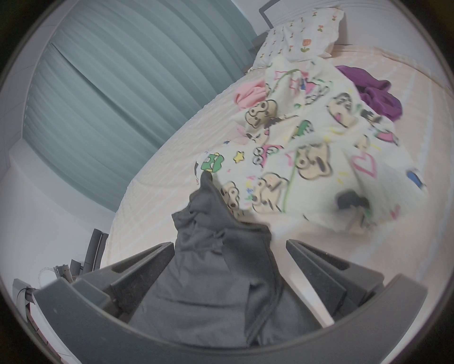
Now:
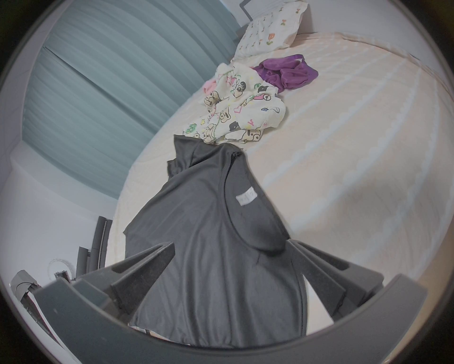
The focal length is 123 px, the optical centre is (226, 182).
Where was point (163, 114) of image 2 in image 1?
[169, 127]
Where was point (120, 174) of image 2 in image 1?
[119, 187]
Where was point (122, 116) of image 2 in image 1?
[123, 126]
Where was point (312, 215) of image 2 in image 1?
out of view
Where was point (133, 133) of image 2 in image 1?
[134, 145]
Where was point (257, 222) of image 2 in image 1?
out of view
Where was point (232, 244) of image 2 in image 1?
out of view
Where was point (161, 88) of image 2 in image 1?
[168, 98]
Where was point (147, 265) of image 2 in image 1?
on the gripper
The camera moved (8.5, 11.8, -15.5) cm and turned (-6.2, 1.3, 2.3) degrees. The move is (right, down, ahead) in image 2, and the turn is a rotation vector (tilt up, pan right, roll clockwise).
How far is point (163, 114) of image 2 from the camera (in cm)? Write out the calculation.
In image 1: (169, 127)
Lens distortion: too large to triangulate
Depth by eye ~ 126.7 cm
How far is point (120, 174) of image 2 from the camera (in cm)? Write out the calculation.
In image 1: (119, 187)
Lens distortion: too large to triangulate
Depth by eye ~ 163.4 cm
